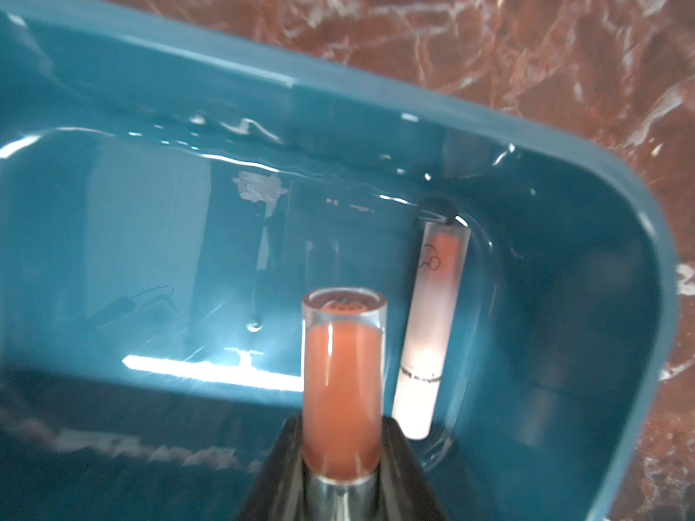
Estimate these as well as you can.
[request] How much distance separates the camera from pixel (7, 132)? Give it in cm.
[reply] 10.5 centimetres from the camera.
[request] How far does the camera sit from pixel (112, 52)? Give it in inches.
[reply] About 2.4 inches from the camera.
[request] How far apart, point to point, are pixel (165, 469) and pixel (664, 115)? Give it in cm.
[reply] Just about 28.3 centimetres.
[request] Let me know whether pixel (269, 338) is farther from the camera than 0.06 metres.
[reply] yes
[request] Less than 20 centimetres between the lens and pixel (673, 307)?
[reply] yes
